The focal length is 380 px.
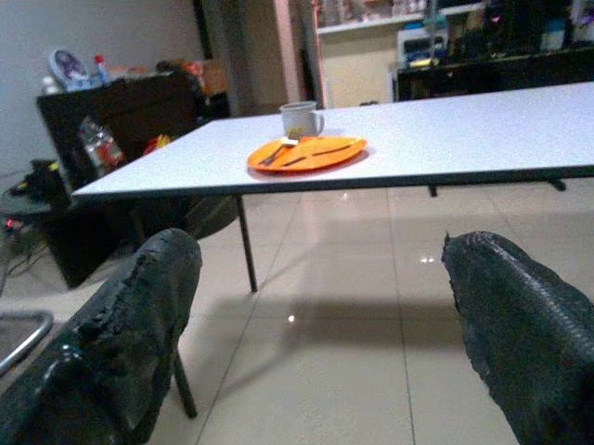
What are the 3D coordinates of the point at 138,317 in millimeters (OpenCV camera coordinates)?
(-28, 18, 68)

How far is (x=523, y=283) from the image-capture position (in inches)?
2.83

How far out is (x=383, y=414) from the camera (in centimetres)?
88.8

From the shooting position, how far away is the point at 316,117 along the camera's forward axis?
0.785 meters

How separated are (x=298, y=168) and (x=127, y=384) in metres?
0.542

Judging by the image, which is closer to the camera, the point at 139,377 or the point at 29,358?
the point at 139,377

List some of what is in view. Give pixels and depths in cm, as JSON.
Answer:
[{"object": "fork", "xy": [275, 155], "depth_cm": 69.0}, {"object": "dark utensil", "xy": [295, 160], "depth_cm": 63.1}]

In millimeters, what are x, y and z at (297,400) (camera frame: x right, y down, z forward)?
(4, 459, 962)

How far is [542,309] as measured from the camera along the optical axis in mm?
66

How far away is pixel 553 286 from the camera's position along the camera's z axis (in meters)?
0.069

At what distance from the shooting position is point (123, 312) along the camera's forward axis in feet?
0.215

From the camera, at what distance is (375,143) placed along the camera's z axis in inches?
27.19

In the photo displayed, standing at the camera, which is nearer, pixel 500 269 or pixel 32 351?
pixel 500 269

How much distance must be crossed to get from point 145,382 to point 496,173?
0.518m

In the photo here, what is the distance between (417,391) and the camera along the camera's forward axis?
3.037ft

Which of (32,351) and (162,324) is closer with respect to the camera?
(162,324)

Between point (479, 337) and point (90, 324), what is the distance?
7.9 centimetres

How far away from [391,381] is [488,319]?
98.7cm
